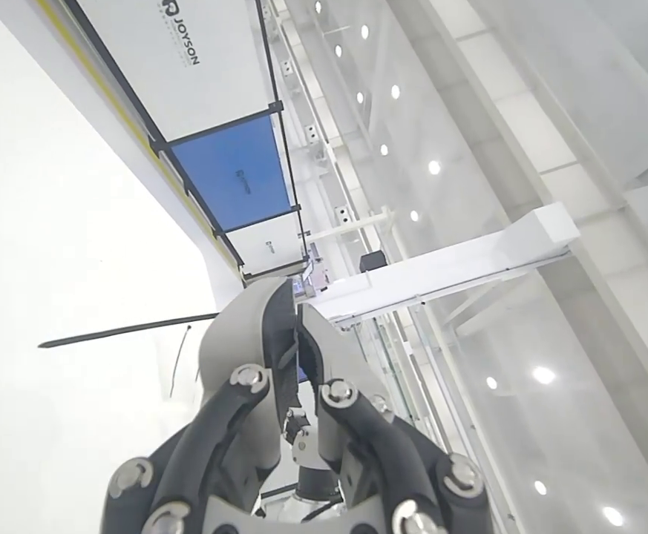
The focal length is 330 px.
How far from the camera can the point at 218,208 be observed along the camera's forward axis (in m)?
2.283

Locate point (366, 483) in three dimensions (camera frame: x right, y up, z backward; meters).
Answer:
(0.009, -0.050, -0.073)

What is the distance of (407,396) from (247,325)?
4.992 metres

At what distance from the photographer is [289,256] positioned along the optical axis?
315.7cm

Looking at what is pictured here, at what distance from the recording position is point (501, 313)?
3.931 m

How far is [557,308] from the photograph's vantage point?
3403 millimetres

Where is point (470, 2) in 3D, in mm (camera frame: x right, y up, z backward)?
(1463, 2701, -3805)

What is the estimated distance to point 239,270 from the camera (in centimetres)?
315.7

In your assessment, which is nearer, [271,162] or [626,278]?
[271,162]

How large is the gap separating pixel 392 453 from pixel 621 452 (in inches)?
161.82

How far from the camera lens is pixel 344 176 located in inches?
198.37

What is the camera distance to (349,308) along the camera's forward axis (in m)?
3.522

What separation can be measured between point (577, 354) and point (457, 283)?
3.945ft

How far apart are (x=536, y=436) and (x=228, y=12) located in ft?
14.702

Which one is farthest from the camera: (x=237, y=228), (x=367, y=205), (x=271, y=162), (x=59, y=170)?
(x=367, y=205)

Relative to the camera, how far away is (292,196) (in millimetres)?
2445

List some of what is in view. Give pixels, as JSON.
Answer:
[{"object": "zip tie", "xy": [122, 331]}]

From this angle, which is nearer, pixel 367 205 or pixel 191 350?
pixel 191 350
